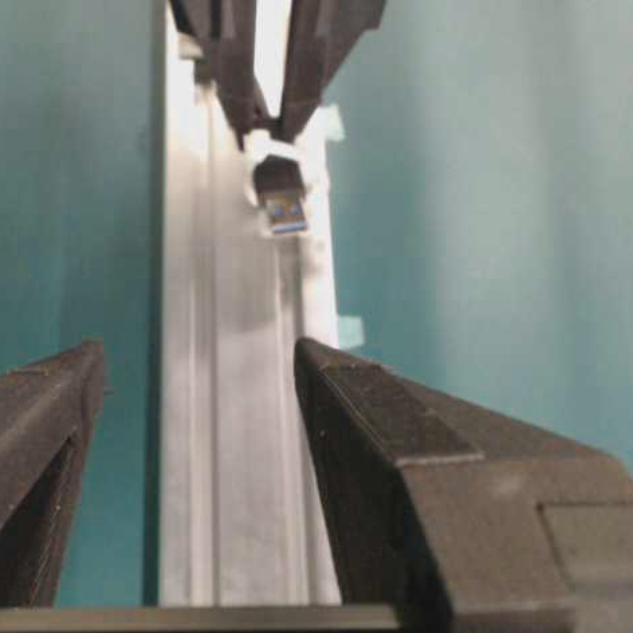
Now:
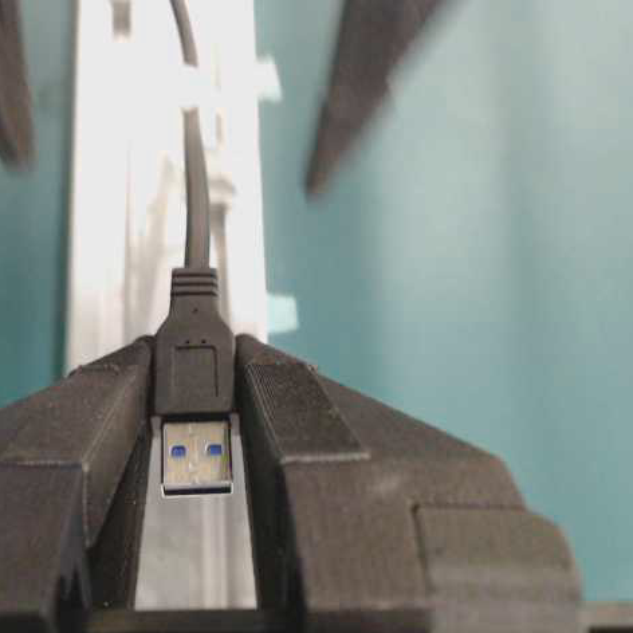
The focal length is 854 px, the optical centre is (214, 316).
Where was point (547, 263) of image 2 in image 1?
[594, 281]
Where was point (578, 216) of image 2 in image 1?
[622, 237]
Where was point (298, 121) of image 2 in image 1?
[360, 158]
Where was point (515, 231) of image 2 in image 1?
[564, 252]
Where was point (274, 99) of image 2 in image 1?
[338, 138]
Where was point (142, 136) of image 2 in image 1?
[222, 177]
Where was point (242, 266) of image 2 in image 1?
[314, 290]
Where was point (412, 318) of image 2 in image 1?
[470, 334]
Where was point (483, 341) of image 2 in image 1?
[536, 353]
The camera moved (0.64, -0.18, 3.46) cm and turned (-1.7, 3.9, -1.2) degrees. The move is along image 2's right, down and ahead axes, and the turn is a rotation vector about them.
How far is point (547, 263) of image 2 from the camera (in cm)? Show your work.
In image 1: (594, 281)
Lens distortion: small
Corrected for the turn = (594, 281) rotated by (1.7, -3.9, 1.2) degrees = (528, 264)
Parallax in x = 528 − 547 = -19 px
Pixels from centre = 528 − 214 = 314 px
Depth = (focal length × move right − pixels from centre × move ahead) ÷ parallax = (854 × 0.64 − 314 × 3.46) ÷ (-19) = (546.56 − 1086.44) ÷ (-19) = -539.88 ÷ (-19) = 28.4 cm
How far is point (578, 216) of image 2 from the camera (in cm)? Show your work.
In image 1: (622, 237)
Lens distortion: small
Corrected for the turn = (622, 237) rotated by (1.7, -3.9, 1.2) degrees = (556, 222)
Parallax in x = 556 − 578 = -22 px
Pixels from centre = 556 − 214 = 342 px
Depth = (focal length × move right − pixels from centre × move ahead) ÷ parallax = (854 × 0.64 − 342 × 3.46) ÷ (-22) = (546.56 − 1183.32) ÷ (-22) = -636.76 ÷ (-22) = 28.9 cm
